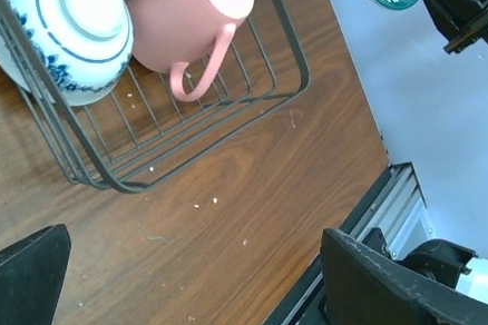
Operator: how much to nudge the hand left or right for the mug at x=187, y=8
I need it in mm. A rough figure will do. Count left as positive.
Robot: 13
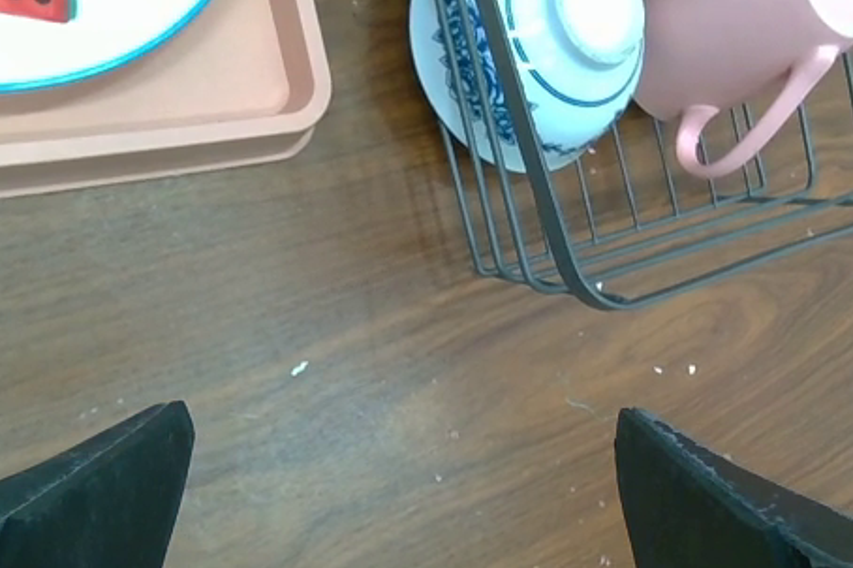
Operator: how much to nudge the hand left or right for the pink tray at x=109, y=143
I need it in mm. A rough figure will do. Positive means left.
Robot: 104
